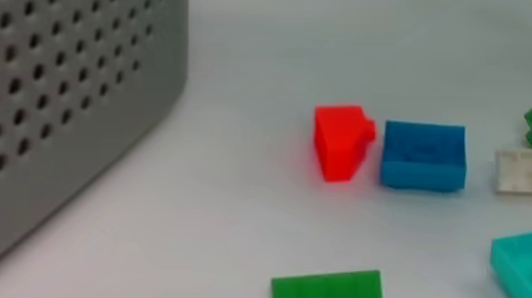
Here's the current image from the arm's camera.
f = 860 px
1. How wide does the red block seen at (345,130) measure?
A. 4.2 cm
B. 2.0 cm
B
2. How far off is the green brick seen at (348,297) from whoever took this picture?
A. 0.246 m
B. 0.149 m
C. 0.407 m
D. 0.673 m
A
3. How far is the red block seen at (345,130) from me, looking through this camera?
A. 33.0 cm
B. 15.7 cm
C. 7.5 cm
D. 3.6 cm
A
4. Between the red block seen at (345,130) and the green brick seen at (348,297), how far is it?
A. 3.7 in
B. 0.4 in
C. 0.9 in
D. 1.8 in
A
